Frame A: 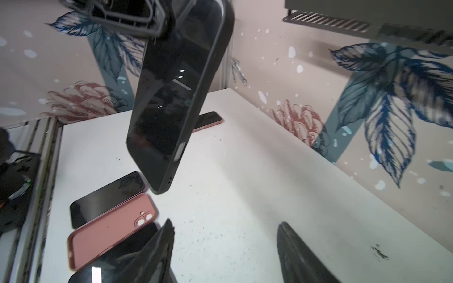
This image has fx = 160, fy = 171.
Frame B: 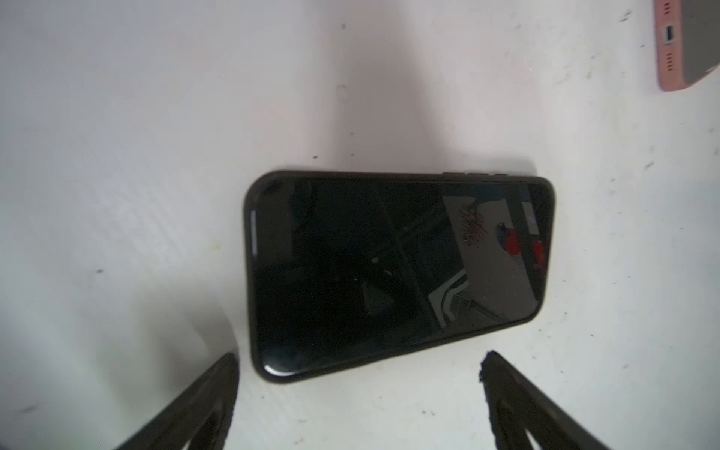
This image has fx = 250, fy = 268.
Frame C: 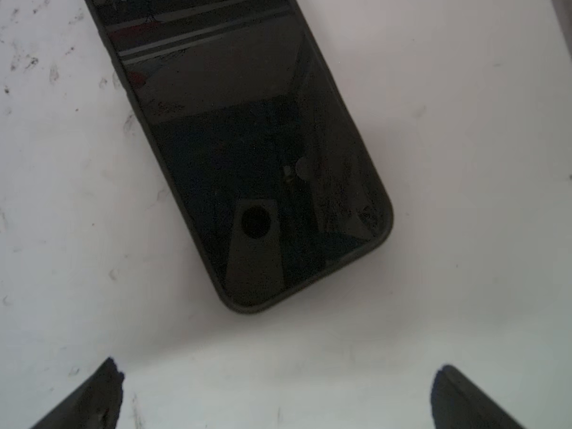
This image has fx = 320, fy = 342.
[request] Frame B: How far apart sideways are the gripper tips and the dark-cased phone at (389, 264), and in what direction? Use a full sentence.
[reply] In the left-right direction, the dark-cased phone at (389, 264) is displaced from the claw by 1.3 centimeters to the right.
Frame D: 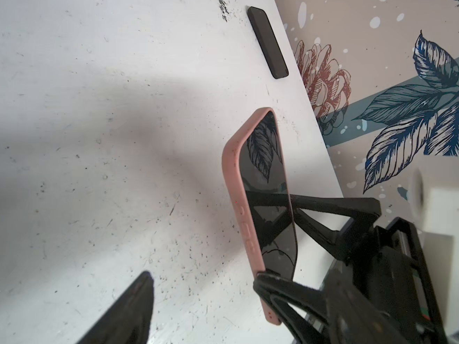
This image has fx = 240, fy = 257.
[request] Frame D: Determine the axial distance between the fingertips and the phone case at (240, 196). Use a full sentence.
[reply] For the fingertips to be even with the phone case at (240, 196), the arm must advance 4.4 centimeters.
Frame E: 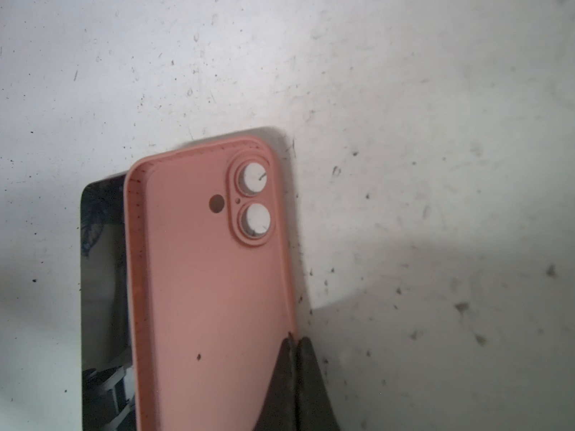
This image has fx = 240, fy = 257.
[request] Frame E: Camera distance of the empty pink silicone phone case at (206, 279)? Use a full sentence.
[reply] The photo places the empty pink silicone phone case at (206, 279) at a depth of 11.2 centimeters.
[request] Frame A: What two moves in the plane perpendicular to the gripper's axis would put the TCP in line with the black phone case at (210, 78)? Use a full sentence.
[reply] You point straight at the black phone case at (210, 78) after moving 0.8 centimeters to the left and 7.4 centimeters up.
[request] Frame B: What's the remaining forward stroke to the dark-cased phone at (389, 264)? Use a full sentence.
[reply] Only counting the approach direction, the dark-cased phone at (389, 264) is forward of the fingertip plane by 2.2 centimeters.
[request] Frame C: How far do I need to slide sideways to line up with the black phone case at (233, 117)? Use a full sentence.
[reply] Laterally, the black phone case at (233, 117) lies away from the gripper tips by 1.6 centimeters to the left.
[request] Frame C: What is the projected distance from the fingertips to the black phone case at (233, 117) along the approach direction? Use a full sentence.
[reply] Along where the gripper points, the separation between its tips and the black phone case at (233, 117) is 6.3 centimeters.
